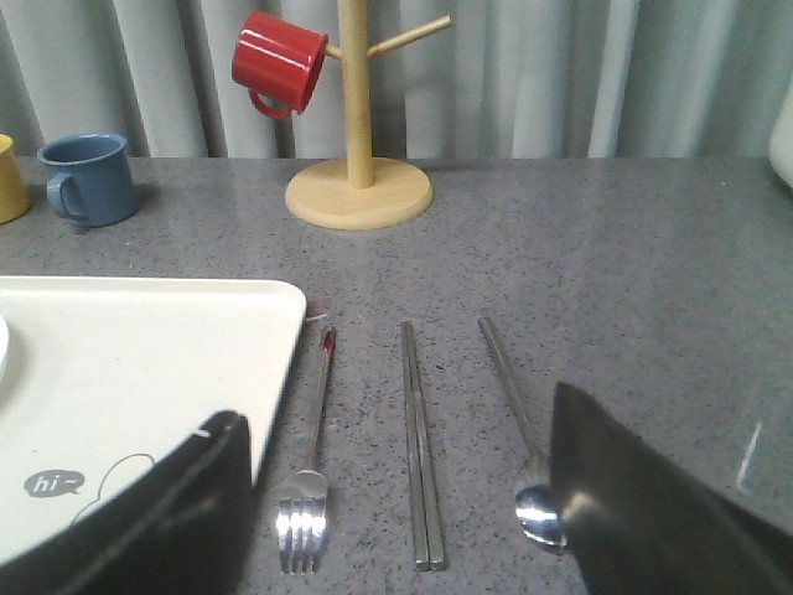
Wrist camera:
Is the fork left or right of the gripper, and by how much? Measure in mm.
left 50 mm

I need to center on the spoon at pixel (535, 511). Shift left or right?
right

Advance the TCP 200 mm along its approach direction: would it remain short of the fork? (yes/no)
no

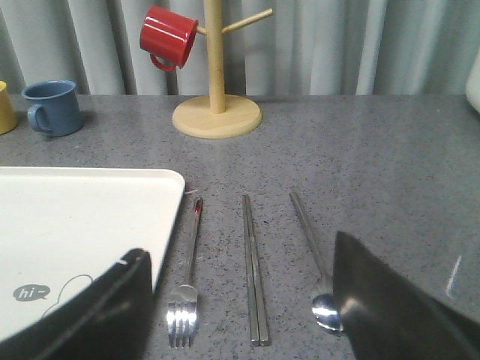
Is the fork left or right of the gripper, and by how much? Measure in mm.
left 50 mm

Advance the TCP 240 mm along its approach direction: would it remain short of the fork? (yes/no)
no

